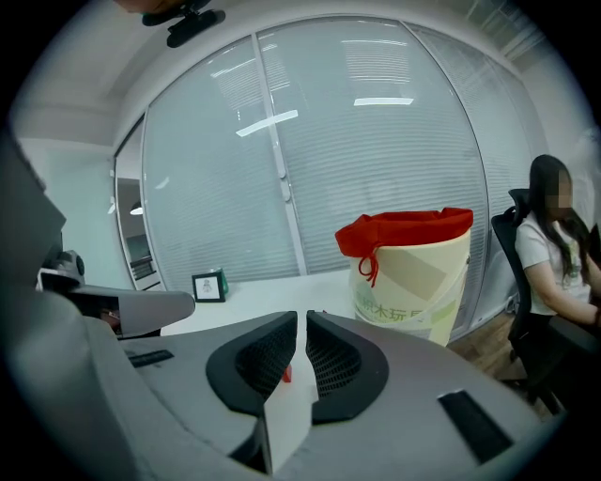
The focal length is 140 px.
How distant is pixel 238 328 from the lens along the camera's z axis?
7.4 cm

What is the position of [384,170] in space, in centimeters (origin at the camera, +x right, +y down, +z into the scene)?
(32.1, -25.9, 46.4)

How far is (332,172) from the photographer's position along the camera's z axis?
0.50m

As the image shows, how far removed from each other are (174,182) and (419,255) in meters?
1.02

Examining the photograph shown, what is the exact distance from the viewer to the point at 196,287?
0.45 m

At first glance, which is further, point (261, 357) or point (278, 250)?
point (278, 250)

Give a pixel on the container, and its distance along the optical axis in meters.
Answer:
(413, 273), 0.104 meters

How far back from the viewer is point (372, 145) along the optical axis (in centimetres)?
45.3

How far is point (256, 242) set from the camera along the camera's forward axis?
1.964 feet

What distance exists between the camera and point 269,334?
70mm

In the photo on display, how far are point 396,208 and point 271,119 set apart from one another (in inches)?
24.47

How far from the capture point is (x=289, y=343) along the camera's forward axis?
0.09 metres

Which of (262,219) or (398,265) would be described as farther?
(262,219)

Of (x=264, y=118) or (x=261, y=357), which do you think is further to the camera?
(x=264, y=118)

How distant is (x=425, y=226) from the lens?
0.339ft

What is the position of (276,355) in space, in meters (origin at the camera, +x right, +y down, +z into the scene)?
(-0.015, 0.074, 0.074)

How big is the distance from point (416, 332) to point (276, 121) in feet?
2.41

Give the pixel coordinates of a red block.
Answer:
(286, 375)

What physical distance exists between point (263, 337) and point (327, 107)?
713 mm
